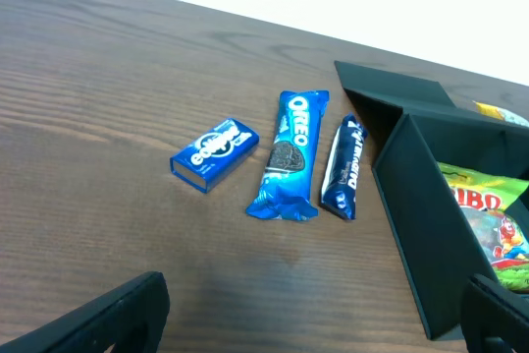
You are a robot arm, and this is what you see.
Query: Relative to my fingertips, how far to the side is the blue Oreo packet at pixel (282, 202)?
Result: Left 2.3 cm.
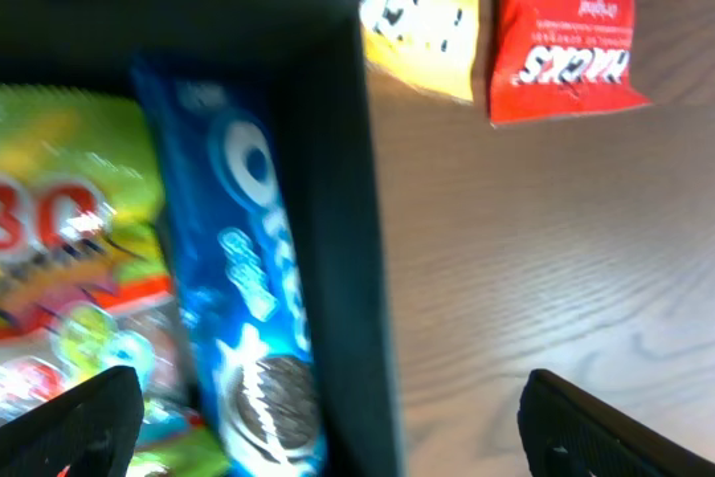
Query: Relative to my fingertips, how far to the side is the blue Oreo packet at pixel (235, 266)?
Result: Left 3.0 cm.
